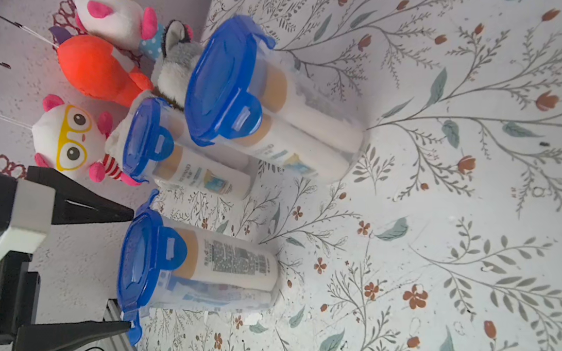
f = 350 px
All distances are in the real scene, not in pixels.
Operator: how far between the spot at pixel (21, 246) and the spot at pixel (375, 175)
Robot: 266 millimeters.
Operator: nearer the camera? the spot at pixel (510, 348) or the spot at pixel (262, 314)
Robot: The spot at pixel (510, 348).
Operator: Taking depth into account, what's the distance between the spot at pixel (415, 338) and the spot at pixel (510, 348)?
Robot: 57 millimeters.
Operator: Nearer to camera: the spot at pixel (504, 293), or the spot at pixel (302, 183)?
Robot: The spot at pixel (504, 293).
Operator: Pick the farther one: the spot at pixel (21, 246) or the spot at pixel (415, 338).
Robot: The spot at pixel (415, 338).
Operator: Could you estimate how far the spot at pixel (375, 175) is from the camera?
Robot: 313 millimeters.
